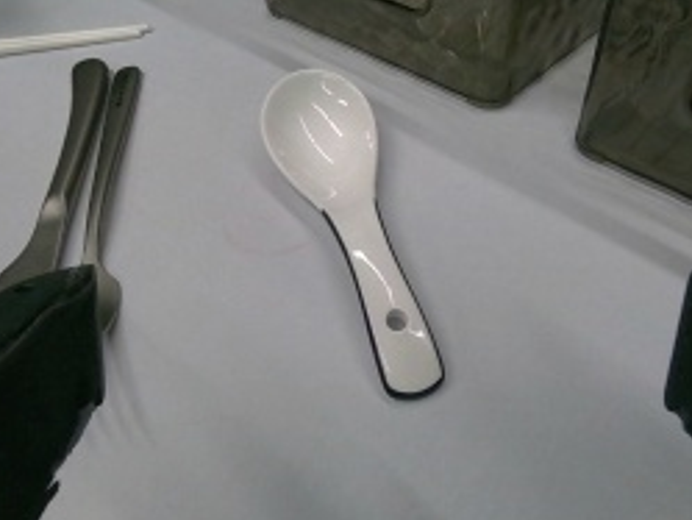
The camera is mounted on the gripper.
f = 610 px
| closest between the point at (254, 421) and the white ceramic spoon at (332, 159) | the point at (254, 421) |
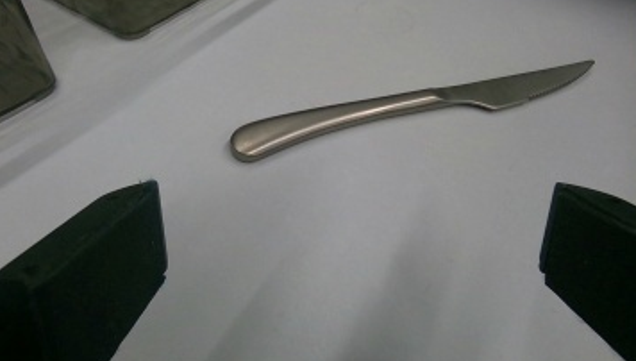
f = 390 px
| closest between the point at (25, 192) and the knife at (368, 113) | the point at (25, 192) |
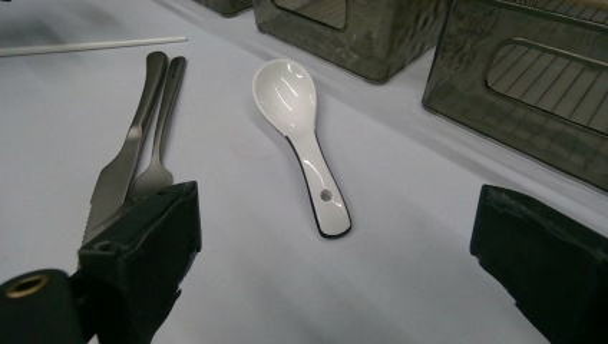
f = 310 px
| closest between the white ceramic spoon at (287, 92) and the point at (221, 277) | the point at (221, 277) |
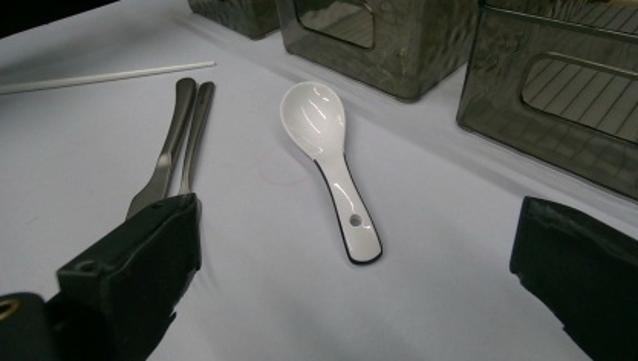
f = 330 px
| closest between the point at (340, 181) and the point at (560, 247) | the point at (560, 247) |
